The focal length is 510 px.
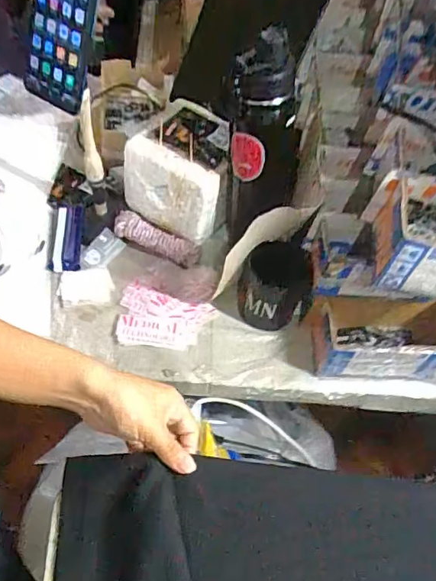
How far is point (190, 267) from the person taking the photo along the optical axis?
782mm

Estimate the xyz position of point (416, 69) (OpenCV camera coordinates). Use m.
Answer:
(0.227, -0.245, 0.700)

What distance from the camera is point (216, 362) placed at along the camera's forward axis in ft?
2.318

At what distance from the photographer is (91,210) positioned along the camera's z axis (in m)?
0.824

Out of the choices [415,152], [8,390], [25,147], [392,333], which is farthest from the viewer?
[25,147]

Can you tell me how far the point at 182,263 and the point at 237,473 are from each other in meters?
0.394

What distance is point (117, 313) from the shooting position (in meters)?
0.732

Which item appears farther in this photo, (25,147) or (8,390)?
(25,147)

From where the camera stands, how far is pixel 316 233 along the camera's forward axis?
681 mm

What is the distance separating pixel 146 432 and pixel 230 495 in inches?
4.02

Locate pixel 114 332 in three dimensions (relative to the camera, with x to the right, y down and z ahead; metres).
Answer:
(-0.148, 0.063, 0.706)

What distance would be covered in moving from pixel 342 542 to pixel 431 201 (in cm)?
37.1

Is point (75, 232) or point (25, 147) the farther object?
point (25, 147)

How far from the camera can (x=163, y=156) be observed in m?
0.734

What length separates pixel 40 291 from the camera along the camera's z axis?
74.5 cm

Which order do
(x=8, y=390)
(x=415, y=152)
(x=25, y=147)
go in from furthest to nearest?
(x=25, y=147) → (x=415, y=152) → (x=8, y=390)

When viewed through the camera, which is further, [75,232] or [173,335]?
[75,232]

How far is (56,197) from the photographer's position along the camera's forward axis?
2.812 ft

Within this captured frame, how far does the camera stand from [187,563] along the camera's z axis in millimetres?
421

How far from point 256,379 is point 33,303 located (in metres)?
0.341

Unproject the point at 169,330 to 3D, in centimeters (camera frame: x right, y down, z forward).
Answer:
(-7.2, 6.2, 72.0)

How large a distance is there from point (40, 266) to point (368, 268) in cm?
46.6

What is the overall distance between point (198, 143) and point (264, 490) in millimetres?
508
